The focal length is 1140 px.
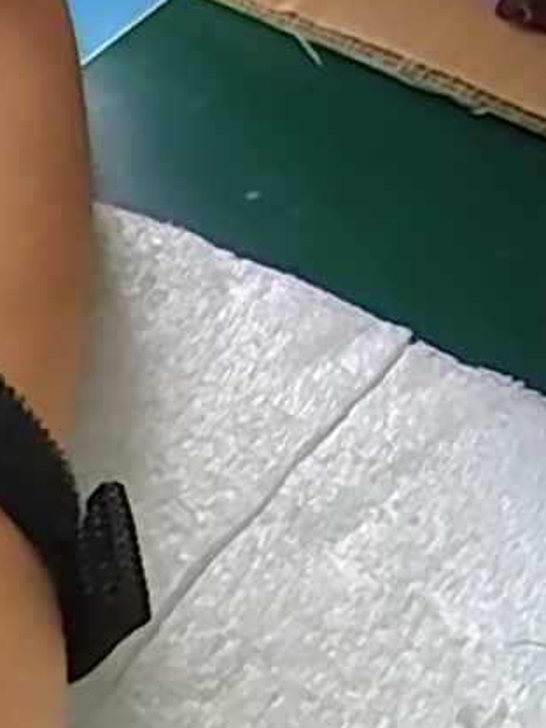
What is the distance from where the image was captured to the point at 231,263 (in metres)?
0.27

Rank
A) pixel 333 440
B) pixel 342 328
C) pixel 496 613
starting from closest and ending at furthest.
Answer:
pixel 496 613, pixel 333 440, pixel 342 328

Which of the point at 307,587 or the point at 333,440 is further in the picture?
the point at 333,440

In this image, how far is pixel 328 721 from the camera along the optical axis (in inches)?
7.62

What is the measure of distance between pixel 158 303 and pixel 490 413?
0.08 metres

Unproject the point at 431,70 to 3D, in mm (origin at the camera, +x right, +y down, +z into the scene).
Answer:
(45, -85, 333)

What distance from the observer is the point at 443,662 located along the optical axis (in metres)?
0.20

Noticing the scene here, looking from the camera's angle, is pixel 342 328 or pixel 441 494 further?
pixel 342 328

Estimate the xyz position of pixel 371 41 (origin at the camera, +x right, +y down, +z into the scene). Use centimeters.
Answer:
(2.9, -9.6, 34.2)

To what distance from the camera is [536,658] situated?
0.669 ft

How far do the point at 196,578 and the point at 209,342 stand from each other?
0.196ft

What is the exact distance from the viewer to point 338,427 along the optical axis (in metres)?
0.23

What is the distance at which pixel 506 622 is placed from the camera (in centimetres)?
20.9

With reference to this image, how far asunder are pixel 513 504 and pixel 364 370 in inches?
1.69

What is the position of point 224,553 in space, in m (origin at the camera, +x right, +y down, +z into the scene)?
(-0.009, 0.035, 0.213)

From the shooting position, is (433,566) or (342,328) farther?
(342,328)

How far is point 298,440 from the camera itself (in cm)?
23.2

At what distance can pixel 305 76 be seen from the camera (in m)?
0.35

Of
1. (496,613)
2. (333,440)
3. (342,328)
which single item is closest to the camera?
(496,613)

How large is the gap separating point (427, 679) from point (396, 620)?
0.040 feet

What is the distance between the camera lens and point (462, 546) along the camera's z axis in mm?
219

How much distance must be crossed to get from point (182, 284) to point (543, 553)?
99 mm

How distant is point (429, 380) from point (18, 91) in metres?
0.11
